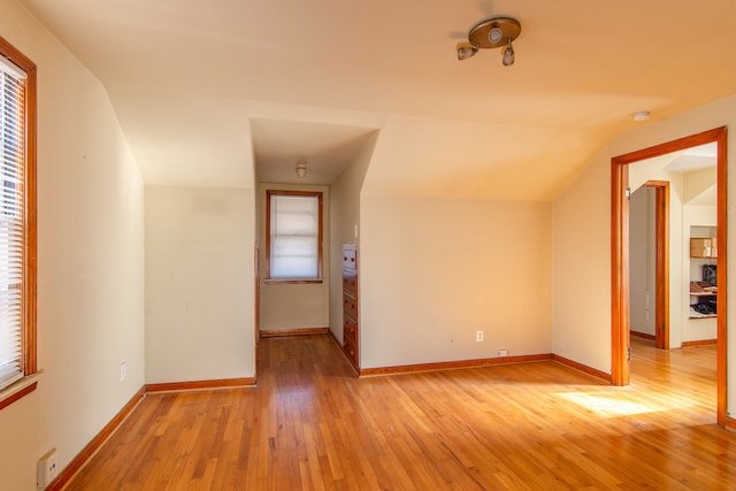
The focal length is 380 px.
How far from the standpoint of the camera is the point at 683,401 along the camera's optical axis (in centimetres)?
331

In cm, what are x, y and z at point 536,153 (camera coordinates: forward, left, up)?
(384, -171, 93)

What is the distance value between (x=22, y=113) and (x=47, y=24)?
0.50 m

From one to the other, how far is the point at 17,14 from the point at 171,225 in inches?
80.7

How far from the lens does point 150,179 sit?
3.47 meters

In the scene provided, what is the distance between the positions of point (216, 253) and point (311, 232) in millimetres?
2462

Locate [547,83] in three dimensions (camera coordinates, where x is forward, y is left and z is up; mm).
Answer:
(2568, -1220, 1099)

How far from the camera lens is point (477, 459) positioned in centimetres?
240

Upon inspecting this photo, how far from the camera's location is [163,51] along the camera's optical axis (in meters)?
2.13

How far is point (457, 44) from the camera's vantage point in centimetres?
206

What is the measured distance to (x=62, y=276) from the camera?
211 centimetres

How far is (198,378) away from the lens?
3605 millimetres

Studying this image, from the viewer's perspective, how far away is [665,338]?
16.4 ft

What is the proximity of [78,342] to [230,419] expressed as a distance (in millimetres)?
1240

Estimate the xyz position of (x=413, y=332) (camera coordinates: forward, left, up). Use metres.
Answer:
(4.13, -0.50, -0.95)

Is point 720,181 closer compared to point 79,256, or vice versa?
point 79,256

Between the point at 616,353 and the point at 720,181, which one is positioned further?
the point at 616,353

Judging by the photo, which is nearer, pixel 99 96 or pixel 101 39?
pixel 101 39

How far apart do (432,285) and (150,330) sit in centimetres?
285

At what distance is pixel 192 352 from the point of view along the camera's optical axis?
3598mm

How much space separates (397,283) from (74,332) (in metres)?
2.77

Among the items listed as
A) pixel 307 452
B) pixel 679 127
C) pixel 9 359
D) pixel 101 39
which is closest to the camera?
pixel 9 359

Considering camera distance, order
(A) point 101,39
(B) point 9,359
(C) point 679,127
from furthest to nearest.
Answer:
1. (C) point 679,127
2. (A) point 101,39
3. (B) point 9,359
